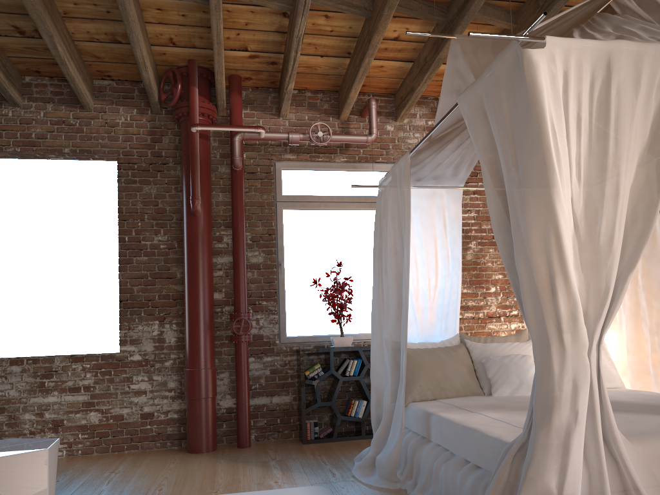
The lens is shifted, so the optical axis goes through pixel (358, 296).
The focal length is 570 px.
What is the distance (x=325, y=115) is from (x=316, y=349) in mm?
2321

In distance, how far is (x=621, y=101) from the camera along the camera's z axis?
2212 millimetres

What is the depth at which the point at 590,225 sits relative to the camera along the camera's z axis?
224cm

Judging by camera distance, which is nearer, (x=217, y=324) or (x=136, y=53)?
(x=136, y=53)

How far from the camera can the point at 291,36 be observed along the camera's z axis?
431 centimetres

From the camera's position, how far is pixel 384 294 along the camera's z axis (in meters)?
4.04

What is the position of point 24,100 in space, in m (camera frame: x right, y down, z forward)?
(-2.97, -1.74, 5.05)

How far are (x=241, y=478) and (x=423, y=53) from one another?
3.75m

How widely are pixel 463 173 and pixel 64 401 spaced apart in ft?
12.8

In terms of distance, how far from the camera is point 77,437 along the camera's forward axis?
4.96 m

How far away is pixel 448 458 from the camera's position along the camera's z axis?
3.09 m

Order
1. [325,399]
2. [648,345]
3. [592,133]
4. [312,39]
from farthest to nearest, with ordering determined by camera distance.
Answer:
1. [325,399]
2. [312,39]
3. [648,345]
4. [592,133]

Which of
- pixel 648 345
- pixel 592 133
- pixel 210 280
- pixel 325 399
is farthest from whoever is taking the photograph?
pixel 325 399

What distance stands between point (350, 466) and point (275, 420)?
135 cm

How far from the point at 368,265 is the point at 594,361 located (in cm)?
369

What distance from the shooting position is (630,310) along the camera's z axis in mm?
4200

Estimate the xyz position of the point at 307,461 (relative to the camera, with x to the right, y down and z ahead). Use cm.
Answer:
(-38, 127, 439)

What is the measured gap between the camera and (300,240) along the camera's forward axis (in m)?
5.58

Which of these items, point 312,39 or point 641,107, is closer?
point 641,107

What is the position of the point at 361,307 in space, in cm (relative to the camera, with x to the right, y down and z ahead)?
(4, 10, 567)

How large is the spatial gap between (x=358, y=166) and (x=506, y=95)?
349 cm

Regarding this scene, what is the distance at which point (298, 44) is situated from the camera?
4.27 metres

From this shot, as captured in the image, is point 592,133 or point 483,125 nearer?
point 592,133
